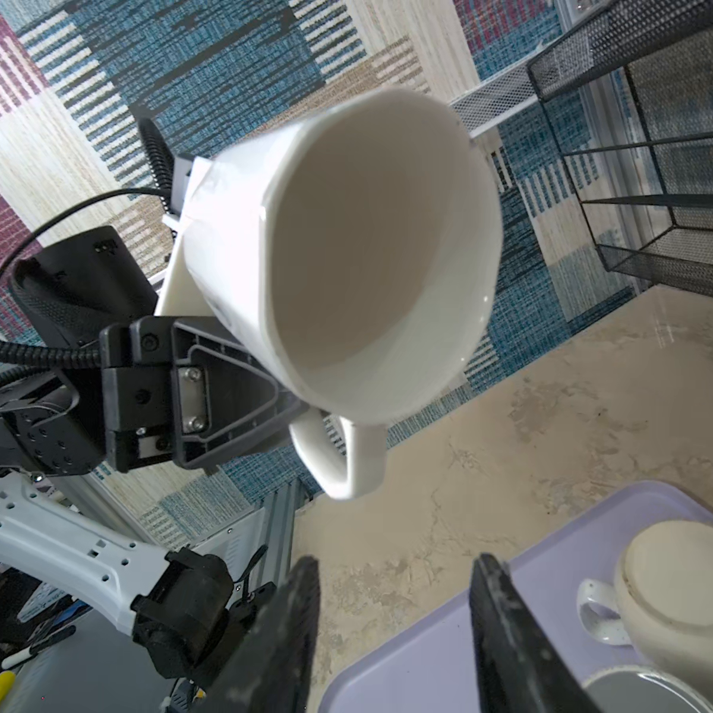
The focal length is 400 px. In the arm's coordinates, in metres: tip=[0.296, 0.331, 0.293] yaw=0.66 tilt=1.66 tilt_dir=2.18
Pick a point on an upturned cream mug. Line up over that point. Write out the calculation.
Upturned cream mug: pixel (697, 587)
Where the gripper would land: below the image
Offset right in the image: about 0.100 m
Offset up in the image: about 0.092 m
Image right, in the arm's axes = (cos(yaw), sin(yaw)) = (cos(0.66), sin(0.66)) = (0.790, 0.613)
Image up, in the arm's axes = (-sin(yaw), cos(yaw)) = (-0.613, 0.790)
Move = offset right * image right + offset up * image up = 0.100 * (0.790, 0.613) + 0.092 * (-0.613, 0.790) = (0.023, 0.134) m
Goal = tip + move = (0.296, 0.331) + (0.023, 0.134) = (0.319, 0.465) m
Length of the move = sqrt(0.023^2 + 0.134^2) = 0.136 m
Lined up already (within 0.02 m)? 0.136 >= 0.02, so no
